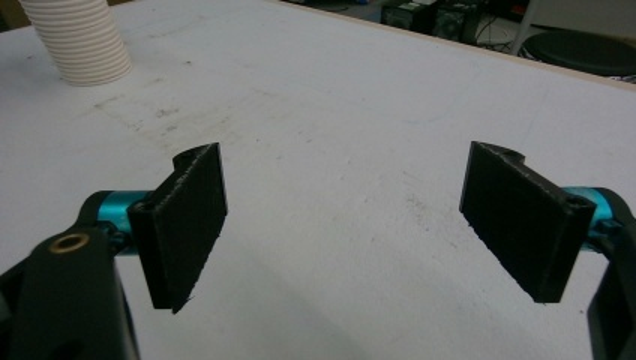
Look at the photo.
Of point (303, 152) and point (150, 275), nearest the camera position is point (150, 275).
Point (170, 282) has a depth from the camera of 3 inches.
Point (561, 278) appears at a camera distance of 3 inches.
Depth-wise, of point (350, 93) and point (102, 254), the nearer is point (102, 254).
Point (165, 206) sits 3 inches from the camera.
